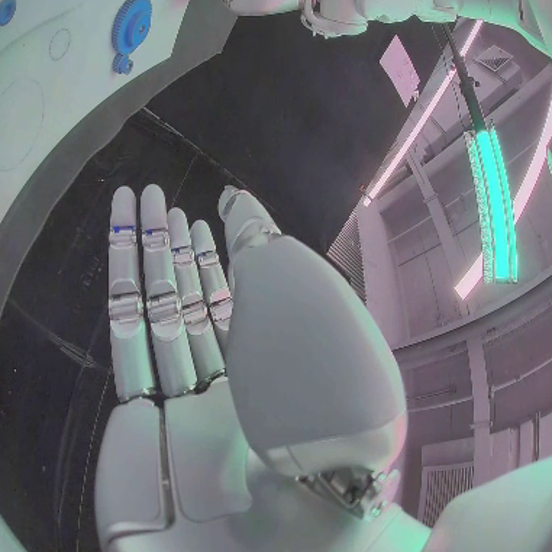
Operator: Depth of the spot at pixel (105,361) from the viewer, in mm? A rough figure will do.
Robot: The camera is 466 millimeters from the spot at pixel (105,361).
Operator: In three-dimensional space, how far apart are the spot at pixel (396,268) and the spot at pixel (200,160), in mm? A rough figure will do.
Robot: It comes to 2697 millimeters.
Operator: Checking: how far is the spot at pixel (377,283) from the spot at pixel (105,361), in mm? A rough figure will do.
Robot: My estimate is 2215 millimeters.
